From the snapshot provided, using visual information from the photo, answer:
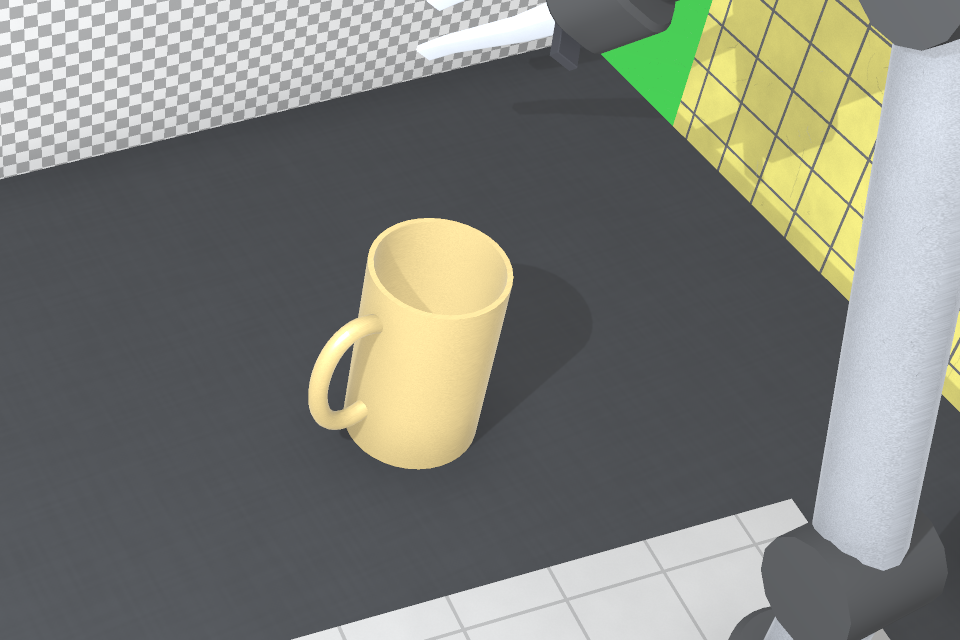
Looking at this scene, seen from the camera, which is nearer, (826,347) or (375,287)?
(375,287)

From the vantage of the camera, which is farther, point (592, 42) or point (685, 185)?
point (685, 185)

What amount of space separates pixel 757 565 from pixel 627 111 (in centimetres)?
39.1

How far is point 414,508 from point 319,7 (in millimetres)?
350

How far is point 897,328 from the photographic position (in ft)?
2.066

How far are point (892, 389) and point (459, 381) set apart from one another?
0.826ft

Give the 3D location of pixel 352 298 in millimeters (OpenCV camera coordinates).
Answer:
(-75, -13, 952)

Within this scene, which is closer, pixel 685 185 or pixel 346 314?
pixel 346 314

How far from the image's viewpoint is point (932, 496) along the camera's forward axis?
36.07 inches

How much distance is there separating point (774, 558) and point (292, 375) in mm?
308

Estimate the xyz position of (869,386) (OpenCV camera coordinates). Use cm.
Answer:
(15.7, 2.7, 64.8)

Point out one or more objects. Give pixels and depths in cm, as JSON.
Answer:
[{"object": "mug", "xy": [417, 352], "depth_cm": 80.5}]

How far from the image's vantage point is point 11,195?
966 mm

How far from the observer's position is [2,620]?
2.493 feet

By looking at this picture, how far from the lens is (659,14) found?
0.788 m

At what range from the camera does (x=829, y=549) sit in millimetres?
692

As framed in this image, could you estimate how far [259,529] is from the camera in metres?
0.822

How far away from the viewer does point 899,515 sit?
68.0 cm
